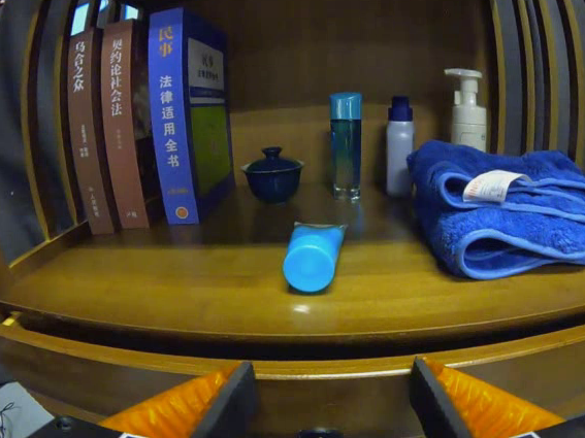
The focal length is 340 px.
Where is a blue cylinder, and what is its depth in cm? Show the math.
Pixel: (315, 240)
Endpoints: (287, 249), (335, 261)
Size in the image = sqrt((335 - 287)^2 + (261 - 249)^2) = 49 px
Actual size: about 3.0 cm
Distance = focal length * actual size / size in the image = 340 * 3.0 / 49 = 20.8 cm
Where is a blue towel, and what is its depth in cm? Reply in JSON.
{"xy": [494, 242], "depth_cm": 21.1}
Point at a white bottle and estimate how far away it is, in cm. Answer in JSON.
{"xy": [466, 113], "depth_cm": 36.8}
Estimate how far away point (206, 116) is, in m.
0.368
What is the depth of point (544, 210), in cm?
20.1
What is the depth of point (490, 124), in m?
0.458
